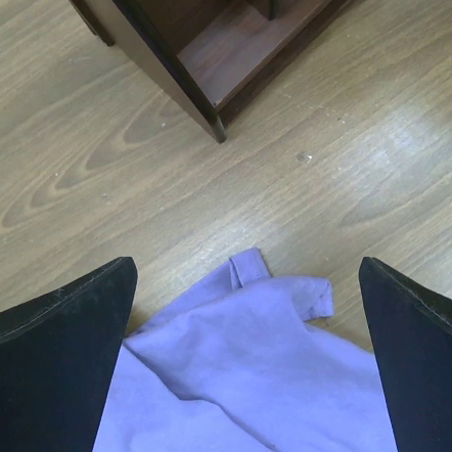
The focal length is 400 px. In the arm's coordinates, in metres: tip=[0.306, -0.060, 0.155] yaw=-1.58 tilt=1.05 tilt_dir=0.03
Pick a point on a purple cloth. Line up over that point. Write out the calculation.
Purple cloth: pixel (225, 374)
Where the gripper would land: (264, 275)
Error right in the picture: about -0.026 m
Error up in the picture: about -0.065 m
Picture right, in the arm's axes = (cos(yaw), sin(yaw)) = (cos(-1.58), sin(-1.58)) = (-0.009, -1.000)
Picture up, in the arm's axes = (-sin(yaw), cos(yaw)) = (1.000, -0.009)
Move = error right * picture right + error up * picture up = -0.026 * (-0.009, -1.000) + (-0.065) * (1.000, -0.009) = (-0.065, 0.027) m
Target = tip + move = (0.306, -0.060) + (-0.065, 0.027) = (0.241, -0.033) m
Distance to move = sqrt((-0.065)^2 + 0.027^2) = 0.070 m
Lined up already (within 0.02 m)? 0.070 >= 0.02, so no
